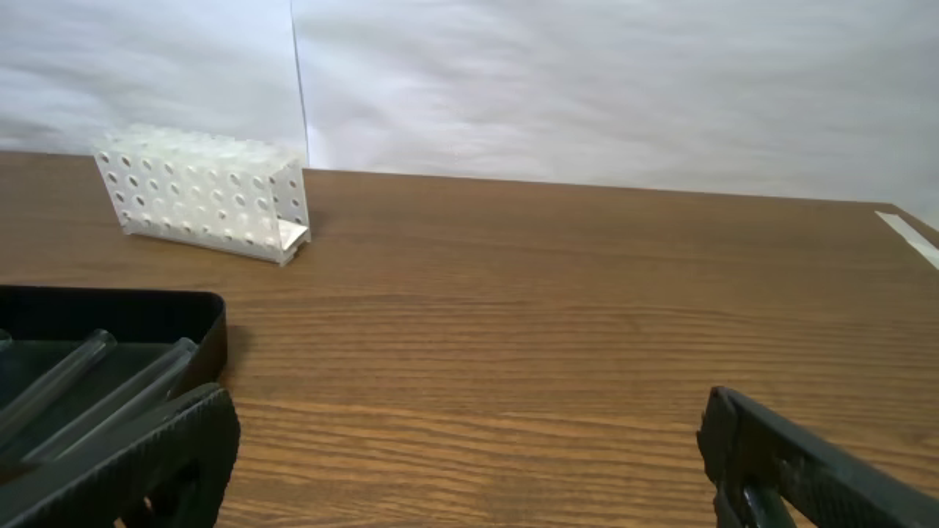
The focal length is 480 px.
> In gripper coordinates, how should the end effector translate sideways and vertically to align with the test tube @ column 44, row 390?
Move 10.6 inches to the left and 5.4 inches down.
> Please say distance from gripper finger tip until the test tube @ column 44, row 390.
The test tube @ column 44, row 390 is 13.3 inches away.
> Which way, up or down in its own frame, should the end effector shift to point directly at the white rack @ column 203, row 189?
You'd move down.
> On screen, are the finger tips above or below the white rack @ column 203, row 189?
The finger tips appear below the white rack @ column 203, row 189 in the image.
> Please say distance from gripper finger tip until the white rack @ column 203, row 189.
The white rack @ column 203, row 189 is 17.2 inches away.
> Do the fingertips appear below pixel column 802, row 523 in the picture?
No.
